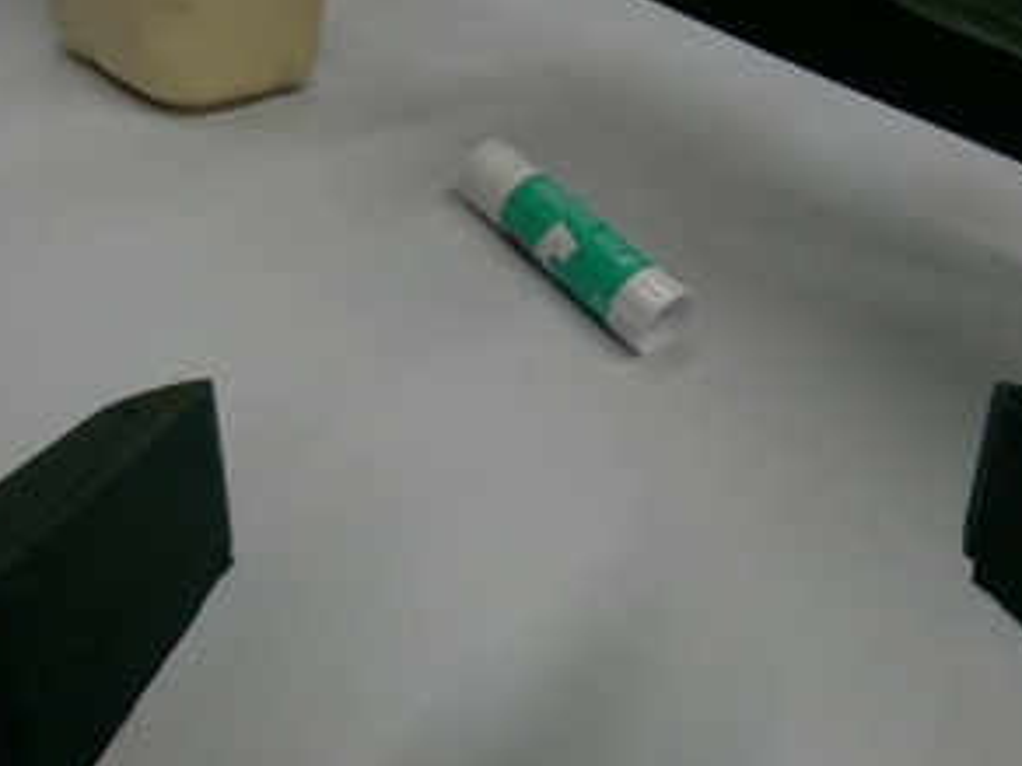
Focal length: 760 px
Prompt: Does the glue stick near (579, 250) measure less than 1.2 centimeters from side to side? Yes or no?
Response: No.

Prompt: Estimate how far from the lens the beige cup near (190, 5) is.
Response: ~25.8 centimeters.

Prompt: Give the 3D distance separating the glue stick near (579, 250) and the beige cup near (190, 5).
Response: ~15.7 centimeters.

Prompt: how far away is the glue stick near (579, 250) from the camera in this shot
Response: ~24.8 centimeters.

